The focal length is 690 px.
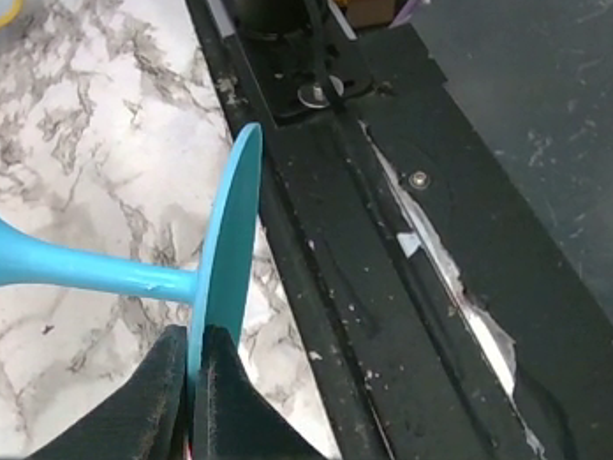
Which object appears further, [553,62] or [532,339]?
[553,62]

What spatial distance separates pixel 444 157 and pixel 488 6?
14.4cm

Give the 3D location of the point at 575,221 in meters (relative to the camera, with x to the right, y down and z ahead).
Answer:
(0.145, -0.004, 0.393)

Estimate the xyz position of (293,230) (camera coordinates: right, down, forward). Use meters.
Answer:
(-0.009, 0.000, 0.416)

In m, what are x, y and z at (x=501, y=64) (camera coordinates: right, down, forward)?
(0.126, -0.108, 0.471)

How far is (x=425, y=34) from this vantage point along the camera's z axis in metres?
0.496

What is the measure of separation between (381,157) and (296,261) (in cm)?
8.7

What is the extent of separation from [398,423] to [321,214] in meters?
0.136

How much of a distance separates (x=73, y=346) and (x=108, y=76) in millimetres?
229

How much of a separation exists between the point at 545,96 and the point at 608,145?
0.169 ft

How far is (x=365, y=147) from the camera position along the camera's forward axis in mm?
442

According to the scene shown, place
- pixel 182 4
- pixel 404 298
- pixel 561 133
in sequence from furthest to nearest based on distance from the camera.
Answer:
pixel 182 4 → pixel 561 133 → pixel 404 298

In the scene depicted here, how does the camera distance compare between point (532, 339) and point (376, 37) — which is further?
point (376, 37)

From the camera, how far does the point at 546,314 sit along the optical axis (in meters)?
0.360

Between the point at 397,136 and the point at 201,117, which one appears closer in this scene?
the point at 397,136

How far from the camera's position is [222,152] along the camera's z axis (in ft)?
1.500

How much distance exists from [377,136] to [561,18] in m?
0.157

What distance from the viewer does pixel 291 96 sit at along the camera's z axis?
1.539ft

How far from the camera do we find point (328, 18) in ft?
1.667

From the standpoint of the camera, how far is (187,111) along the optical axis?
48.5 cm

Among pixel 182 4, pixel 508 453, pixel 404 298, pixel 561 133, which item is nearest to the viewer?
pixel 508 453

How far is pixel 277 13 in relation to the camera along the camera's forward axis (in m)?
0.475

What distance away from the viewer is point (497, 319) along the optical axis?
0.361 m
